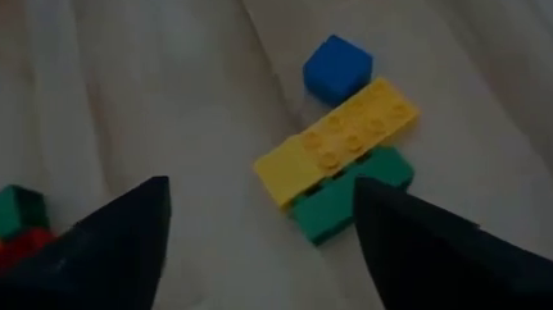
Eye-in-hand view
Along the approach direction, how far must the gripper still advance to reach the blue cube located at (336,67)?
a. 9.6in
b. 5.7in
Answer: b. 5.7in
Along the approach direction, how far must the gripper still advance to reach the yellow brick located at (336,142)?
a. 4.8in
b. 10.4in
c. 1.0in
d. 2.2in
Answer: a. 4.8in
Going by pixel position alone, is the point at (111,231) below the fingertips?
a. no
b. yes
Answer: b. yes
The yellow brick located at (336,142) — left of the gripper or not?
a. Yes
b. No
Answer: b. No
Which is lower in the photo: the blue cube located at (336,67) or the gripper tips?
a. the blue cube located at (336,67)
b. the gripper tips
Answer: b. the gripper tips
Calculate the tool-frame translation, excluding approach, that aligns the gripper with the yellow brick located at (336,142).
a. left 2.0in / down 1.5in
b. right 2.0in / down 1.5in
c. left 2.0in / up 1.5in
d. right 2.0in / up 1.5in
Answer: b. right 2.0in / down 1.5in
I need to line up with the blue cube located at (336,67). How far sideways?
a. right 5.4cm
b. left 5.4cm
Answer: a. right 5.4cm
